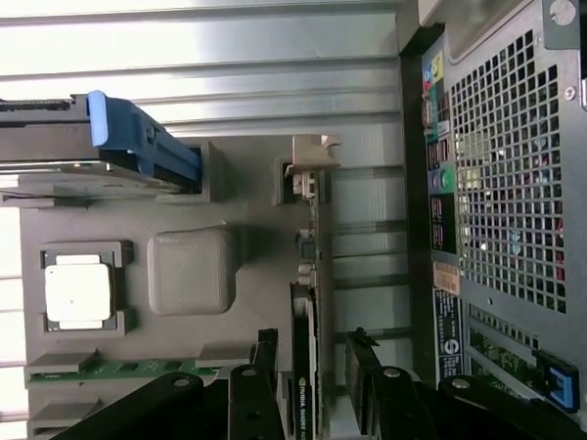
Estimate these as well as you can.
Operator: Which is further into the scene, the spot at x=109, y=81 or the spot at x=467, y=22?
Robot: The spot at x=109, y=81
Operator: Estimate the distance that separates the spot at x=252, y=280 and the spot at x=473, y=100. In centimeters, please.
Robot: 17.8cm
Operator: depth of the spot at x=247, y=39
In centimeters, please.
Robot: 27.6cm
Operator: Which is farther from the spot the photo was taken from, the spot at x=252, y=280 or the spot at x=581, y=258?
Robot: The spot at x=252, y=280
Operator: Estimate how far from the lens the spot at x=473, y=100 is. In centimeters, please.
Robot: 20.1cm
